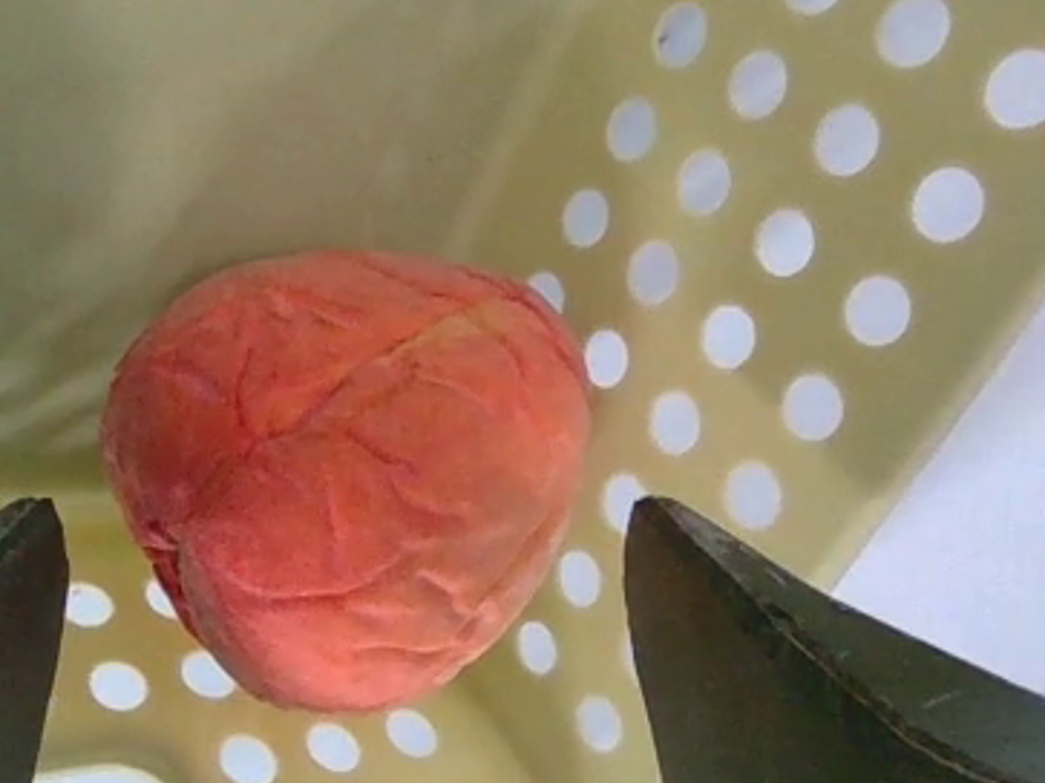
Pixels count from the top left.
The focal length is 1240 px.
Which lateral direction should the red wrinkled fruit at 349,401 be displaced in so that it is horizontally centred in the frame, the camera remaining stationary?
Right.
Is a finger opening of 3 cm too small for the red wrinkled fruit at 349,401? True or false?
True.
